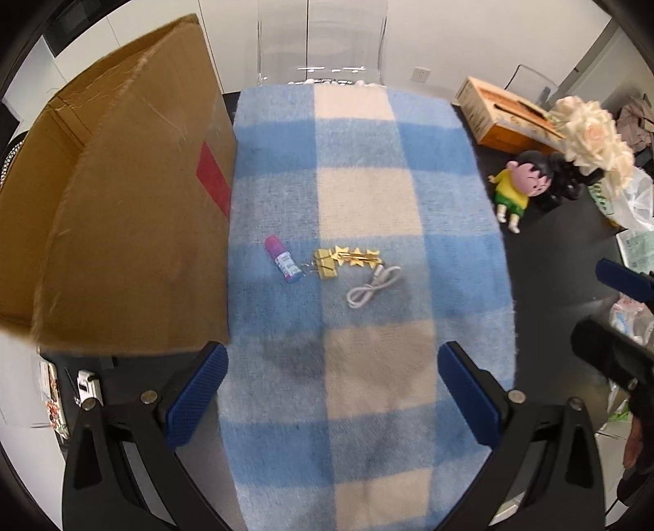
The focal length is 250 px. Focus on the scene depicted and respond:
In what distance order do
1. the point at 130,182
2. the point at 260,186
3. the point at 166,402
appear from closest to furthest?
the point at 166,402 < the point at 130,182 < the point at 260,186

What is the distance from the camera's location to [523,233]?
1.053 ft

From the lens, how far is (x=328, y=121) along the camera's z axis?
13.20 inches

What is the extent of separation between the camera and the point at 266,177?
1.002 ft

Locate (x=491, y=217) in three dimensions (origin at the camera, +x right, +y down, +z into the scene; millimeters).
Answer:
(237, -79, 317)

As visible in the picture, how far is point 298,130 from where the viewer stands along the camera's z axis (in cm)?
32.7

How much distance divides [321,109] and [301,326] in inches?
12.84

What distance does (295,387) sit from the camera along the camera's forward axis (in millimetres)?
253

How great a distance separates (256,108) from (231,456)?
501mm

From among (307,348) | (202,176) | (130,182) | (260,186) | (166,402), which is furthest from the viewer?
(260,186)

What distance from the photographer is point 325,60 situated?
0.726 meters

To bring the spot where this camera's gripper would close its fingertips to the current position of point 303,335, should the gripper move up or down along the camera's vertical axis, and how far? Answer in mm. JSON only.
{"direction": "down", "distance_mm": 36}

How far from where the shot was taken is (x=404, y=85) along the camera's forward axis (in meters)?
1.003

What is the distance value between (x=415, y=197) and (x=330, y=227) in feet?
0.409

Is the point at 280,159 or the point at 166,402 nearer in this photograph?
the point at 166,402

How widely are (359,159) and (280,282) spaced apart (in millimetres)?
197

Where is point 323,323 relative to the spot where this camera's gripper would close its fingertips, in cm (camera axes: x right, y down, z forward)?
(-1.0, 2.4, 14.0)

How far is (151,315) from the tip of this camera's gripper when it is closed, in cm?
10.8

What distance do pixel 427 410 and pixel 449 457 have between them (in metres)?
0.092

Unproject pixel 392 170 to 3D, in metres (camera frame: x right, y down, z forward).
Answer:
(0.083, -0.139, 0.322)

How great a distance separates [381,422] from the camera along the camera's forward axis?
0.818 feet

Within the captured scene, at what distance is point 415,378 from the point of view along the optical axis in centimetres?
26.4

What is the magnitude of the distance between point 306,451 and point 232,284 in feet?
0.703

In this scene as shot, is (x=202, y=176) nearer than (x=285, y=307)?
Yes

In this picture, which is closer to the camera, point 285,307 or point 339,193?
point 285,307

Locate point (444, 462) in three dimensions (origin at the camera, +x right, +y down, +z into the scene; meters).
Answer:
(0.150, 0.258, 0.238)

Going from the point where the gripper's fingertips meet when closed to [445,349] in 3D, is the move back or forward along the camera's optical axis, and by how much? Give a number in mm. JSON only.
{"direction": "back", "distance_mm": 28}
